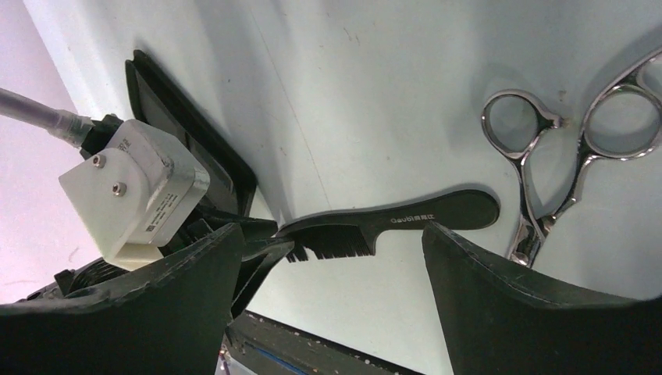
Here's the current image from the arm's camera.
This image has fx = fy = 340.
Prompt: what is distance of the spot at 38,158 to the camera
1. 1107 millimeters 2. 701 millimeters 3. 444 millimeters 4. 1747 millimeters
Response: 2

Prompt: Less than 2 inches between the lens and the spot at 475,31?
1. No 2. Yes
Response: 1

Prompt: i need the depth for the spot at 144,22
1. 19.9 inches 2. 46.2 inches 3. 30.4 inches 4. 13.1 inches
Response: 4

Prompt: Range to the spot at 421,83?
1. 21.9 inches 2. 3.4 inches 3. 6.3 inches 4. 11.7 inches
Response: 3

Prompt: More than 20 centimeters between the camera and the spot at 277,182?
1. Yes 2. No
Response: 1

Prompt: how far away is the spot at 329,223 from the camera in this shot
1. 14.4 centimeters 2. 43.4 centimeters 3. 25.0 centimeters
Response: 3

